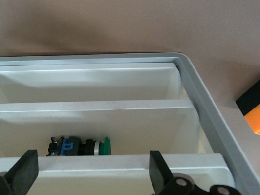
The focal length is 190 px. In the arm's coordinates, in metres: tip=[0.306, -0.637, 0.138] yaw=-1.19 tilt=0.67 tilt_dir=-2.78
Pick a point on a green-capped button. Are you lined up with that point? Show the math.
Green-capped button: at (79, 147)
Going straight down, the gripper lands at: (93, 160)
Gap right in the picture: about -0.025 m
Gap up in the picture: about -0.062 m, ignoring height (the point only appears above the landing spot because of the viewpoint)
Picture right, in the arm's axes = (cos(yaw), sin(yaw)) = (cos(-1.19), sin(-1.19)) = (0.372, -0.928)
Picture up, in the arm's axes = (-sin(yaw), cos(yaw)) = (0.928, 0.372)
Move = gap right * picture right + gap up * picture up = -0.025 * (0.372, -0.928) + (-0.062) * (0.928, 0.372) = (-0.067, 0.000) m
Goal = tip + move = (0.306, -0.637) + (-0.067, 0.000) = (0.239, -0.637) m
Distance to move = sqrt((-0.067)^2 + 0.000^2) = 0.067 m
Lined up (within 0.02 m)? 0.067 >= 0.02, so no
